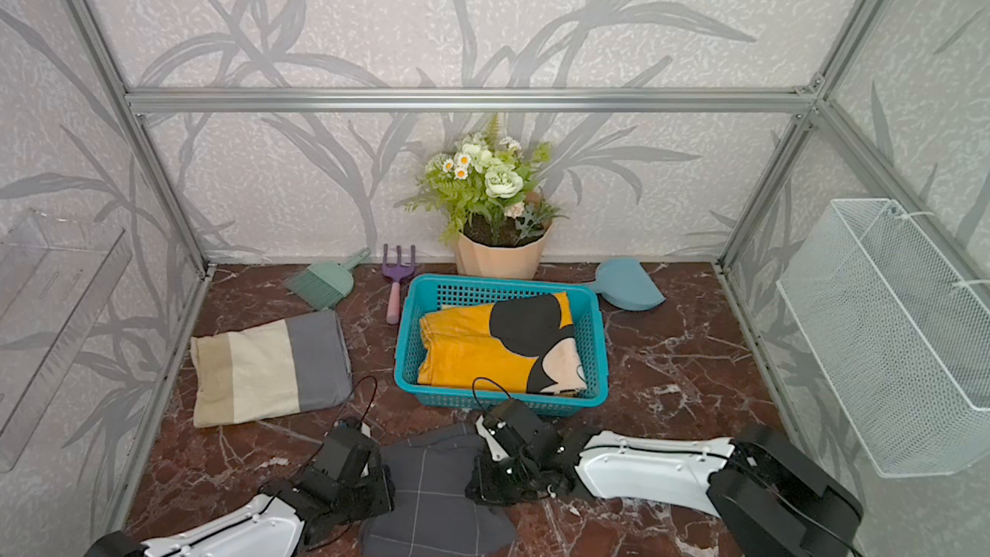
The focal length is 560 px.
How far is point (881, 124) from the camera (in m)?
0.85
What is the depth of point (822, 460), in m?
0.98
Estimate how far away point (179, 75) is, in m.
0.95
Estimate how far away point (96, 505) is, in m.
0.92
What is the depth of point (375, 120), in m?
1.02
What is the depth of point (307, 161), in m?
1.08
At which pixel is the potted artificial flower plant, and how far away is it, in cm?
(482, 198), 92.3 cm
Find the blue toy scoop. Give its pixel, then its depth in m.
(625, 283), 1.191 m
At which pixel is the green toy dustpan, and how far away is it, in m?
(323, 286), 1.184 m
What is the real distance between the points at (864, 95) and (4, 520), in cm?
140.2
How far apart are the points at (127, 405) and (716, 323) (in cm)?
115.3
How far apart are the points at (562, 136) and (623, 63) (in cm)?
16.2
